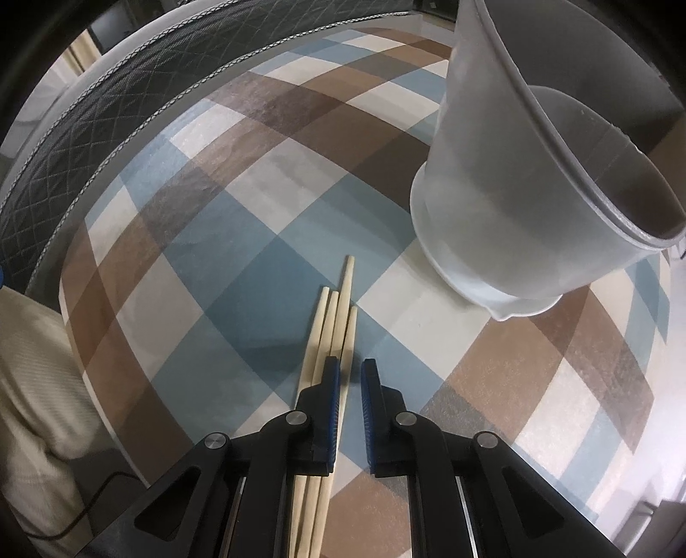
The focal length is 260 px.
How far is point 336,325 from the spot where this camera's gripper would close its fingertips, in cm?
2.4

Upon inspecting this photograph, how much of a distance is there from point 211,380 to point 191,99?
12.24 inches

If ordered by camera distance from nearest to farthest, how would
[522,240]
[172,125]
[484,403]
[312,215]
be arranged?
[522,240] → [484,403] → [312,215] → [172,125]

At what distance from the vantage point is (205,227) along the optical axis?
0.153 m

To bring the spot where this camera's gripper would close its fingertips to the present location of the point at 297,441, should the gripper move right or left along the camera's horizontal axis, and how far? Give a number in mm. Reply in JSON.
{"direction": "left", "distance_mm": 17}

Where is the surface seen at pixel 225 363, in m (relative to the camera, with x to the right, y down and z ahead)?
(-0.068, 0.036, 0.131)

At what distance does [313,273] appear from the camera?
0.143m

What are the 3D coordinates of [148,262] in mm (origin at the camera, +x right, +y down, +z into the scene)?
(-145, -25, 149)

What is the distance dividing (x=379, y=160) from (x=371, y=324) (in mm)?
112

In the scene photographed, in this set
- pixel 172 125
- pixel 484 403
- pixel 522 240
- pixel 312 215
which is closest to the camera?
pixel 522 240

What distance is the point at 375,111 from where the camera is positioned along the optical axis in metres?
0.179

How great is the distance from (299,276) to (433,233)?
0.074 meters

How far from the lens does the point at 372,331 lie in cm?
13.4

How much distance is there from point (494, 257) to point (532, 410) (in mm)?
104

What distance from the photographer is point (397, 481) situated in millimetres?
114

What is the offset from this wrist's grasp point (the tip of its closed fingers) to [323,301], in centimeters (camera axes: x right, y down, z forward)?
(-1.5, -3.5, 0.9)

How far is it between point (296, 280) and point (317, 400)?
7.1 centimetres

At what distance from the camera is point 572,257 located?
2.33 inches

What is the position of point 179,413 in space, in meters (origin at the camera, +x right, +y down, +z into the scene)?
(-0.102, 0.069, 0.123)

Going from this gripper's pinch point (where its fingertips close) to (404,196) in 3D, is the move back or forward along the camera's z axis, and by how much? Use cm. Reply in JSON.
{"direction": "forward", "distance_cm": 2.6}

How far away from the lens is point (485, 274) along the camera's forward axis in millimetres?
100

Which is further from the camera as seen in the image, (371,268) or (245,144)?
(245,144)

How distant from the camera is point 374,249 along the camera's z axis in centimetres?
14.6

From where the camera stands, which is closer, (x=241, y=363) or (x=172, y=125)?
(x=241, y=363)

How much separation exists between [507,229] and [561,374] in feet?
0.401

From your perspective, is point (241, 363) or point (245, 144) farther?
point (245, 144)

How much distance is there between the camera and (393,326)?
13.5cm
